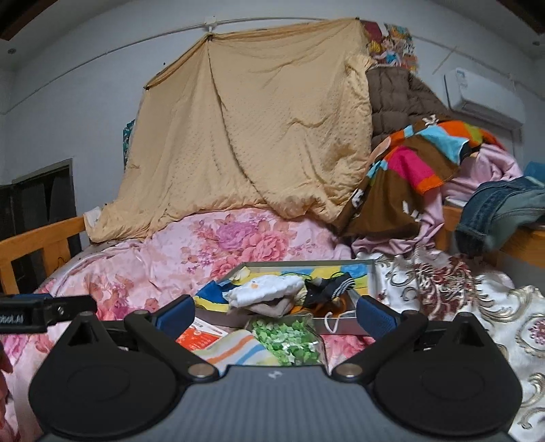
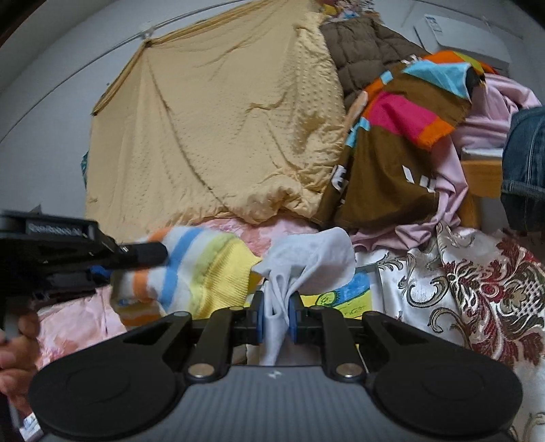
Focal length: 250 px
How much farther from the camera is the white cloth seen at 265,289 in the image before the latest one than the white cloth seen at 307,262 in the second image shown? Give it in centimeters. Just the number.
23.6
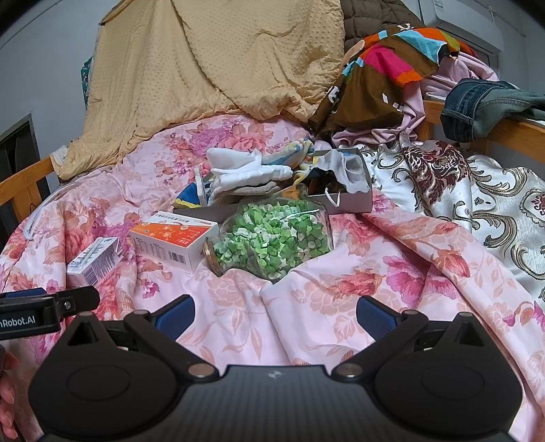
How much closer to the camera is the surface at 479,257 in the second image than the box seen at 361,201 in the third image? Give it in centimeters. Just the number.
13.5
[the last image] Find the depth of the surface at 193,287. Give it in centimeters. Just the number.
29.2
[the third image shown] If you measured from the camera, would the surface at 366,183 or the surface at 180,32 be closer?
surface at 366,183
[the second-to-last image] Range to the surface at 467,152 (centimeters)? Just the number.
30.5
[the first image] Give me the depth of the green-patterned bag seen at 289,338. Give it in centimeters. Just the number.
33.3
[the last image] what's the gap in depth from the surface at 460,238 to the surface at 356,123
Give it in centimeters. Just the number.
32.3
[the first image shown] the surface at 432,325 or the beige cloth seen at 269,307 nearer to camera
surface at 432,325
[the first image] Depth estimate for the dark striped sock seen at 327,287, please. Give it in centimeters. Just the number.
37.5
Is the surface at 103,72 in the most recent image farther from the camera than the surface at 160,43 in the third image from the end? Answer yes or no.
no
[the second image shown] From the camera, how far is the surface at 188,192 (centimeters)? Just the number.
74.6
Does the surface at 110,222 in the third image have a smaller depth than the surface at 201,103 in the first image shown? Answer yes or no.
yes
